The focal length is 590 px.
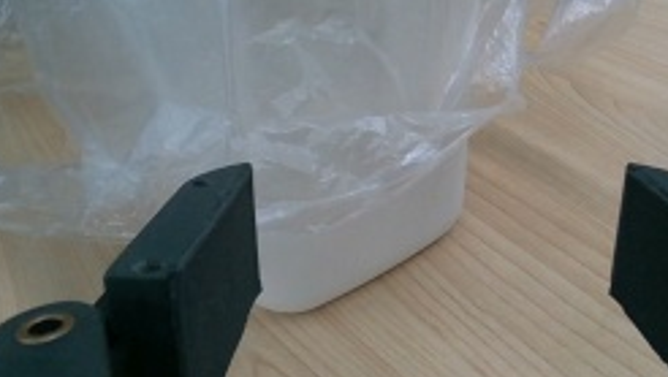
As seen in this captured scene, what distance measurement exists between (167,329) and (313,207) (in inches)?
4.02

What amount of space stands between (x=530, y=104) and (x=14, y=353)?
30.1 centimetres

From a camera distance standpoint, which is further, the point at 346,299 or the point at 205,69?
the point at 346,299

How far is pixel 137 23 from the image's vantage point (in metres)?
0.140

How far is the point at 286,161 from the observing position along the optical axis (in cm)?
15.8

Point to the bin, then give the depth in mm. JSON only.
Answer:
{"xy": [354, 240], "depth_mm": 216}

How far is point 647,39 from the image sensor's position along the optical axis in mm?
364

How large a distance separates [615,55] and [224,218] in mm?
340

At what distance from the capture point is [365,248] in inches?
8.76

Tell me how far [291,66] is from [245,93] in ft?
0.044

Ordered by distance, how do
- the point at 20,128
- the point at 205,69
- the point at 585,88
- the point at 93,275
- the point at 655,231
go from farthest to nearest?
the point at 20,128
the point at 585,88
the point at 93,275
the point at 205,69
the point at 655,231

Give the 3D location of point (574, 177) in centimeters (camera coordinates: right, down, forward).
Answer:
(11.3, -0.5, 26.8)

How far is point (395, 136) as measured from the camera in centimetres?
17.1

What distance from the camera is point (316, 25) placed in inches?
5.69

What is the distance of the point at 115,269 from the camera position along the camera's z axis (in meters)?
0.071

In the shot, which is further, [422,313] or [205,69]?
[422,313]

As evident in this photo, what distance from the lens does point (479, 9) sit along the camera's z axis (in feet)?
0.564

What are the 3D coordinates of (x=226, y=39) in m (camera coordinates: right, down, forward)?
(-0.025, -0.035, 0.140)
